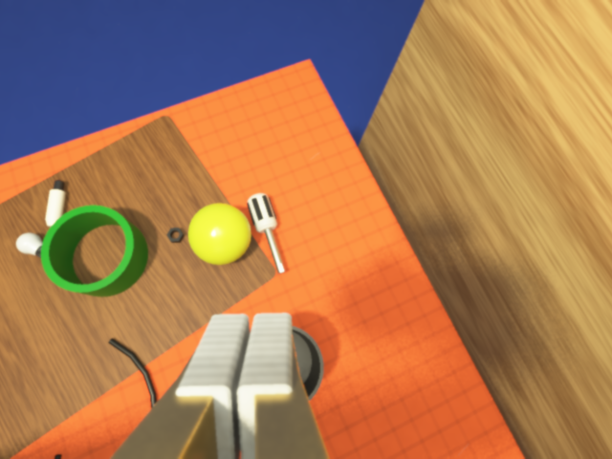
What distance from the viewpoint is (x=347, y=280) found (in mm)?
436

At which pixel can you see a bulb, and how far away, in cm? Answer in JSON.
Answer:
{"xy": [30, 244], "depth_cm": 39.3}

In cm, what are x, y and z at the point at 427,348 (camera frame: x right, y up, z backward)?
(13.6, -13.3, -42.3)

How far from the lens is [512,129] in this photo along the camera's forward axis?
479mm

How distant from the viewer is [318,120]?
0.490 m

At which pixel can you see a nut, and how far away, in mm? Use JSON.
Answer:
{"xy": [175, 230], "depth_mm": 427}

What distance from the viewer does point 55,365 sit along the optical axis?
38.2 cm

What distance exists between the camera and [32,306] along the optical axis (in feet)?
1.299

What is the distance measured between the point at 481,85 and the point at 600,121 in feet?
0.512

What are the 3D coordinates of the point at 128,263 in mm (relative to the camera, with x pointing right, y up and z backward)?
(-180, -34, -371)

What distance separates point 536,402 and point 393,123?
559 millimetres

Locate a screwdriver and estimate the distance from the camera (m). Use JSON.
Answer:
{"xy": [266, 225], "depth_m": 0.419}

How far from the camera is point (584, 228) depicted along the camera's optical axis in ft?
1.444

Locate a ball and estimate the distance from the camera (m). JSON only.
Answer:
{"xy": [219, 233], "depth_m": 0.369}

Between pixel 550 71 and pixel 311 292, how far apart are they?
0.347m

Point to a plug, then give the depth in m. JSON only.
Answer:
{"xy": [55, 203], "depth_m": 0.414}

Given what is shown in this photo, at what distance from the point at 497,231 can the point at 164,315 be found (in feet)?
1.602

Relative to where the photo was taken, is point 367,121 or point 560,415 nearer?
point 560,415

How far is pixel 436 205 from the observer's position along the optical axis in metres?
0.708

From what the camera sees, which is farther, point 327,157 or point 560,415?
point 560,415

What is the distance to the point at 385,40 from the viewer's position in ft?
4.669
